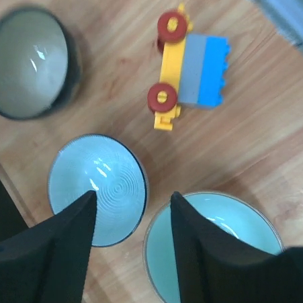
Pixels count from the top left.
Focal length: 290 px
Q1. Which way to the teal bowls seen at (111, 174) from the tool tip, left or right?
A) right
B) left
A1. B) left

Q2. Estimate the distance from the camera to the teal bowls seen at (111, 174).
A) 51.4 cm
B) 18.7 cm
C) 31.0 cm
A2. C) 31.0 cm

